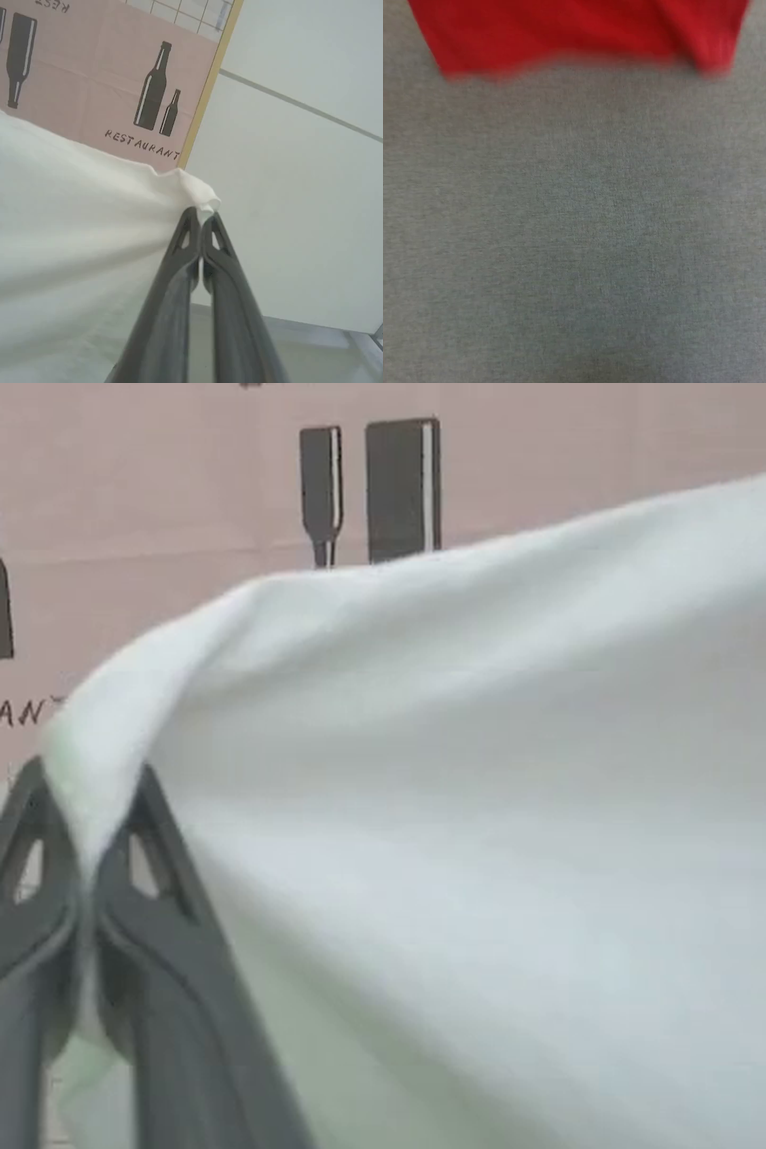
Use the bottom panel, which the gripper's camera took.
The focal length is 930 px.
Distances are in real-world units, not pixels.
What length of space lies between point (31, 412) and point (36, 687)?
18.2 cm

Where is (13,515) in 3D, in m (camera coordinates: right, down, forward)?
(-0.233, -0.167, 0.569)

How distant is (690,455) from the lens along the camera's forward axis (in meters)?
0.68

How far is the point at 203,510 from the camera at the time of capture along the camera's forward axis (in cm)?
60.3

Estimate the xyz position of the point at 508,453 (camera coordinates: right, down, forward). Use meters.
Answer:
(0.078, -0.202, 0.648)

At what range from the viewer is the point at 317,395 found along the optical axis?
604 mm

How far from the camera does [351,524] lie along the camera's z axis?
632 millimetres

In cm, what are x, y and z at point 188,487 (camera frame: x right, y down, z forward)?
(-12.0, -18.2, 59.6)

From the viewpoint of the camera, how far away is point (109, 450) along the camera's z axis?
0.58 m

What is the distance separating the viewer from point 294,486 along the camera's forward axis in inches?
24.21

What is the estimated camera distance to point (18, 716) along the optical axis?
1.956 ft

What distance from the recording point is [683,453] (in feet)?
2.23

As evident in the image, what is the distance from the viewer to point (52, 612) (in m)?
0.59
